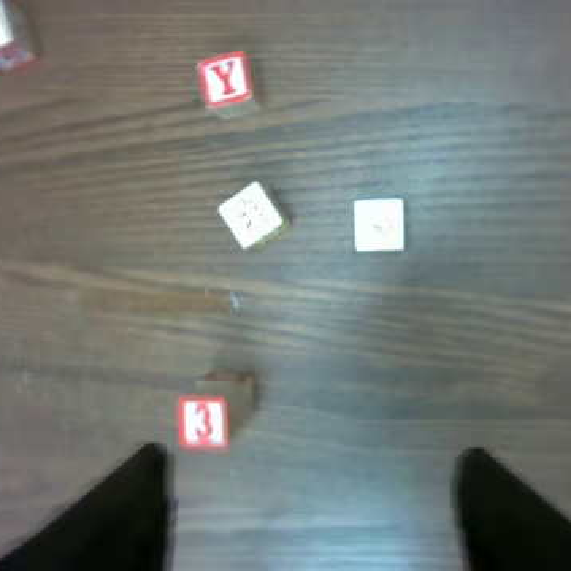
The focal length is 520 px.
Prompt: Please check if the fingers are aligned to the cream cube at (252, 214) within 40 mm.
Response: nope

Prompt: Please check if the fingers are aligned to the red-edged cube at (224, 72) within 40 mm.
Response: nope

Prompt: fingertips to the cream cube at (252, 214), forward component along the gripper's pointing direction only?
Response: 23.3 cm

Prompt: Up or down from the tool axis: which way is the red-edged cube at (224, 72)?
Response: up

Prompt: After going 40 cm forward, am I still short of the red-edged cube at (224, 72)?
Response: nope

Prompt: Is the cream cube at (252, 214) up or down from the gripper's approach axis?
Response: down

